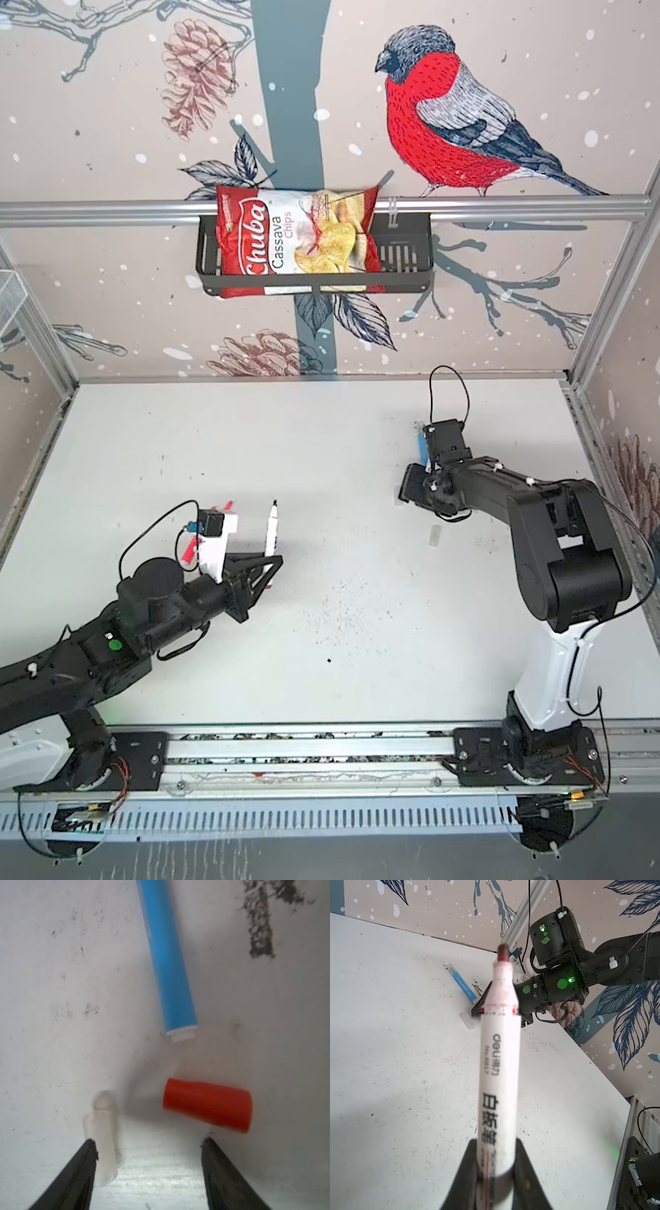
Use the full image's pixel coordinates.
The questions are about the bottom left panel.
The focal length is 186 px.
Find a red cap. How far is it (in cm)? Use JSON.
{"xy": [208, 1106], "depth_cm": 8.9}
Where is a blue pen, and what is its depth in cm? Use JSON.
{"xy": [168, 965], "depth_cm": 8.7}
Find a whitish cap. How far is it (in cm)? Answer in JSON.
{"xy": [104, 1137], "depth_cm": 11.5}
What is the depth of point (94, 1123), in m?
0.117
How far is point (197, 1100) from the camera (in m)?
0.090
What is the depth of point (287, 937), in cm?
8.4
